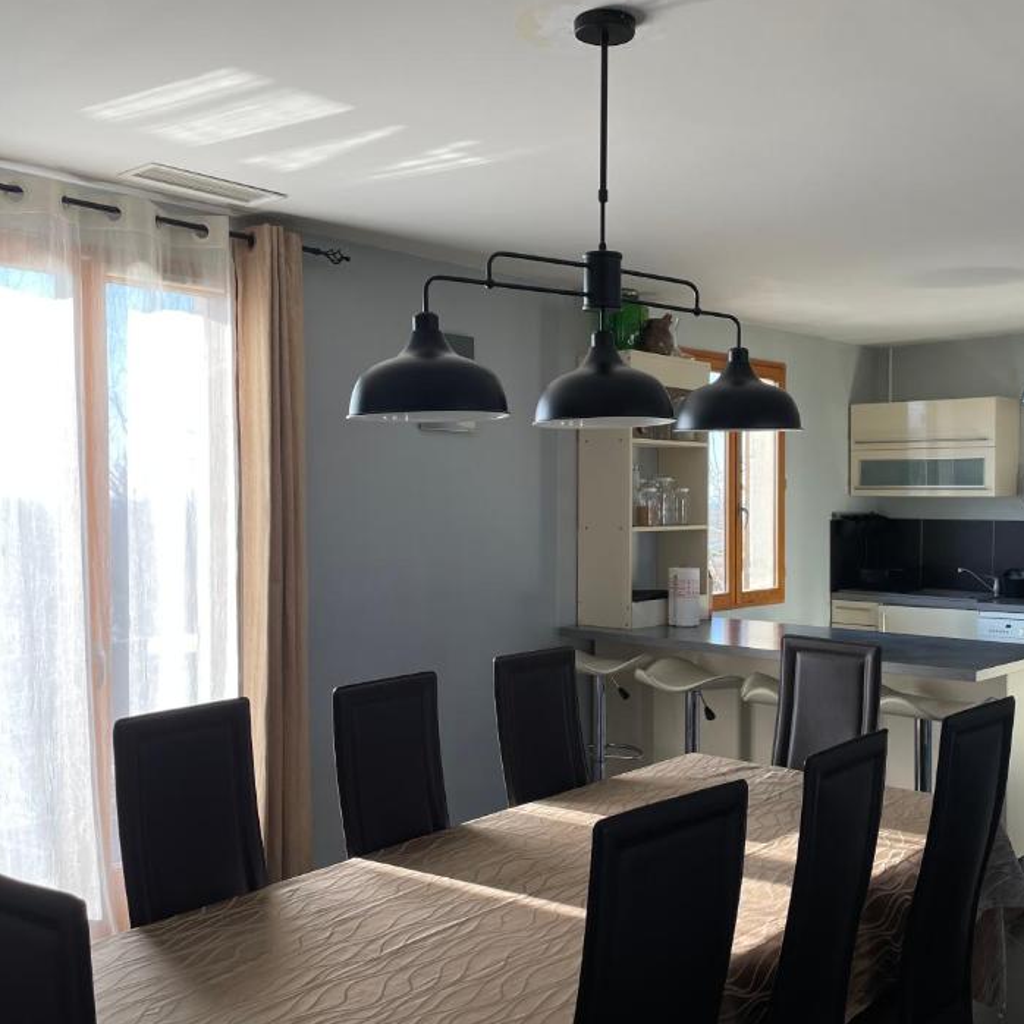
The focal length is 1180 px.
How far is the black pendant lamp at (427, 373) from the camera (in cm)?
240.0
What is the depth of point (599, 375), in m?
2.50
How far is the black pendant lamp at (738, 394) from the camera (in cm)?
294.5
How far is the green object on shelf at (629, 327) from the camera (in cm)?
507.4
